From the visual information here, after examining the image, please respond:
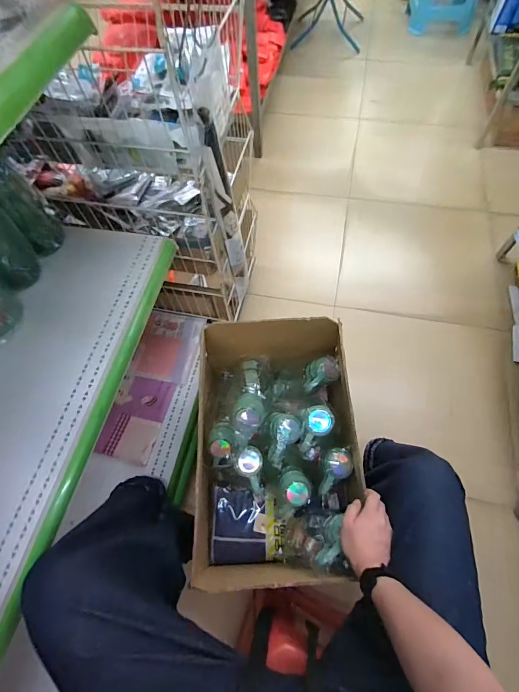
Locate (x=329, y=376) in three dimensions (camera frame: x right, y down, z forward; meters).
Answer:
(0.166, 0.073, 0.817)

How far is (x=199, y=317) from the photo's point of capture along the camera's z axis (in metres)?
1.125

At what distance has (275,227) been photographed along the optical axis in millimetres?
1504

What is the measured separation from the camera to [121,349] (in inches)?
26.33

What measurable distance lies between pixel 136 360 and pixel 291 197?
105.0 cm

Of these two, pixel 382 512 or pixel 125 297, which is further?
pixel 125 297

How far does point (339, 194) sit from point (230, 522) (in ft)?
4.643

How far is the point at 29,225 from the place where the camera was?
0.714 metres

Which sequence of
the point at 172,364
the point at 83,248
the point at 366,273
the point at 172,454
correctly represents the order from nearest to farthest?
1. the point at 83,248
2. the point at 172,454
3. the point at 172,364
4. the point at 366,273

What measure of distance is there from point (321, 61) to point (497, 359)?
196.5cm

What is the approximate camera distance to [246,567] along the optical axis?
0.807m

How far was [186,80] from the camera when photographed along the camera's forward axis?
540 mm

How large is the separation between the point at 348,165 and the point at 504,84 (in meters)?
0.680

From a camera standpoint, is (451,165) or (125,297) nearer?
(125,297)

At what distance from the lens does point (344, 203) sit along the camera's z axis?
61.07 inches

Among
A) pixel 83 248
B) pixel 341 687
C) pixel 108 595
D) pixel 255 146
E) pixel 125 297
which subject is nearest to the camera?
pixel 341 687

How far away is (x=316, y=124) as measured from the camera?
184.3 cm

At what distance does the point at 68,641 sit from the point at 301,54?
270.2cm

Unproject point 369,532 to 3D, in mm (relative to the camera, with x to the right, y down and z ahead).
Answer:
(177, 300, 553)

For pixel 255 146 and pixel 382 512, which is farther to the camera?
pixel 255 146

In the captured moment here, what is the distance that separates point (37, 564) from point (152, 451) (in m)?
0.461

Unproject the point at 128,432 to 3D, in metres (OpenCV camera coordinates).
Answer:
(-0.367, 0.241, 0.963)

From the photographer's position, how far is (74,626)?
1.438 ft
